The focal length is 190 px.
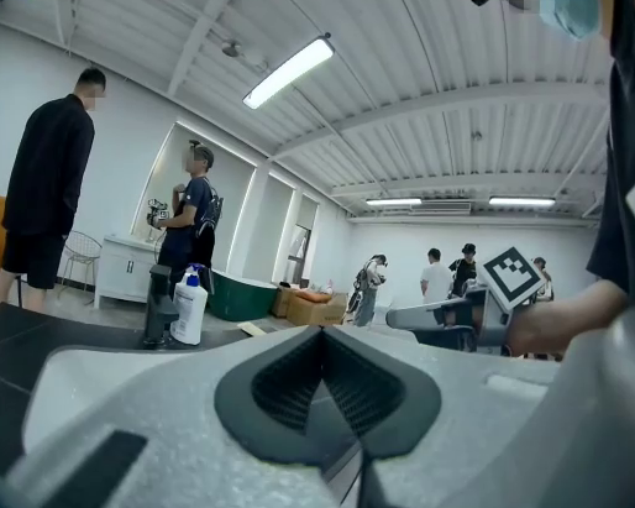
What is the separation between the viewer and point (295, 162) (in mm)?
3483

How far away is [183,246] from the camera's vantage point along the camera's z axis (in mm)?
1274

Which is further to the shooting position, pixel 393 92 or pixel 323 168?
pixel 323 168

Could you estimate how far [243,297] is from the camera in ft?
8.513

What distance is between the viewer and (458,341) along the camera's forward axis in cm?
17.1

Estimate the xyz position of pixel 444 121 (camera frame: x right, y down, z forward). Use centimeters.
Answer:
(156.4, -159.5, 168.0)

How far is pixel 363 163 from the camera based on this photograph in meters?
2.883

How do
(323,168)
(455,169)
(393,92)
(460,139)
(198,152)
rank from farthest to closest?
(323,168), (455,169), (460,139), (393,92), (198,152)

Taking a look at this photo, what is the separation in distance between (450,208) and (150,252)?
521.6 cm

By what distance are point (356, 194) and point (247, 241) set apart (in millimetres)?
2549

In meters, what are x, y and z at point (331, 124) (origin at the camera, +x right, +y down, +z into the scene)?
(0.178, -1.665, 2.059)

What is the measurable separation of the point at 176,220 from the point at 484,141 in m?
3.572

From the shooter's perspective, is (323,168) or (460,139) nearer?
(460,139)

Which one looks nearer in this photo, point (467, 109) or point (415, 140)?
point (467, 109)

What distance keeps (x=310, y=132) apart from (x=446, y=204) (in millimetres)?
3114

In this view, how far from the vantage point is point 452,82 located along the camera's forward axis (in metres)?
1.135

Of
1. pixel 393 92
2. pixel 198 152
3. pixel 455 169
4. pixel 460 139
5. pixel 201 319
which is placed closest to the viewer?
pixel 201 319

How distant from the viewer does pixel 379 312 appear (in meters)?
4.065

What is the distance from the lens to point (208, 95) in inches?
73.67

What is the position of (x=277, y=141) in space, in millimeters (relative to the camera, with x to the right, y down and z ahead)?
(-721, -1970, 2900)

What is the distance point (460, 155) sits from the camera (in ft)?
6.983

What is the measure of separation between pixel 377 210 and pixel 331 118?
9.464ft

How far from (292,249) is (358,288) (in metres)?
1.860
